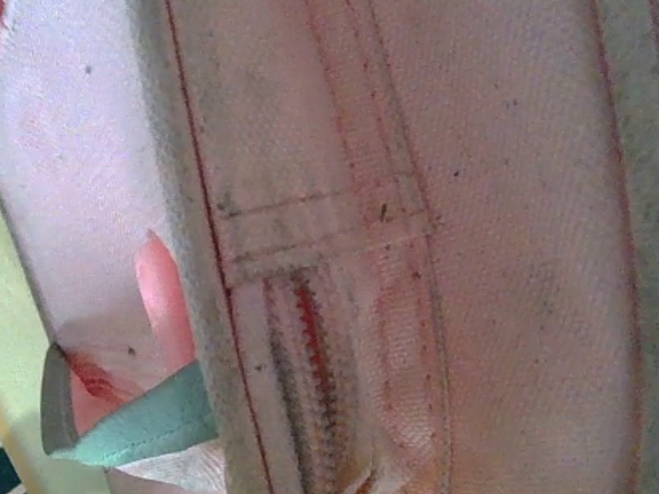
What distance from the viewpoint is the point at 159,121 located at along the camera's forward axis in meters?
0.070

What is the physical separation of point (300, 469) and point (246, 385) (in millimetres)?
13

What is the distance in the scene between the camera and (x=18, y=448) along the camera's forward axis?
63.0 cm

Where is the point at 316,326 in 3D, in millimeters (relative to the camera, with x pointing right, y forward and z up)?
(-2, 75, -9)

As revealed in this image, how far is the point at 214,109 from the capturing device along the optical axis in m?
0.072

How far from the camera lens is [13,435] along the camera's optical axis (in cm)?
62.9

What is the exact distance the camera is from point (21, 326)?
2.116ft

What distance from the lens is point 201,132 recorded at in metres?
0.071

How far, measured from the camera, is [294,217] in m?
0.077

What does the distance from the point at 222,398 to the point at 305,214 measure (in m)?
0.024

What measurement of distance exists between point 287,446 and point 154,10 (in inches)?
2.00

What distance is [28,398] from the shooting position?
641 millimetres

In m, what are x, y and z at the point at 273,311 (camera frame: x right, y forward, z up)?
(-0.007, 0.073, -0.008)

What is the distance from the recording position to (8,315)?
2.099 ft

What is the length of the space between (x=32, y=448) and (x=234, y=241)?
0.680 m

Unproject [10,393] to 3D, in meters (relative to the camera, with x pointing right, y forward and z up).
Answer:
(-0.339, 0.632, -0.155)
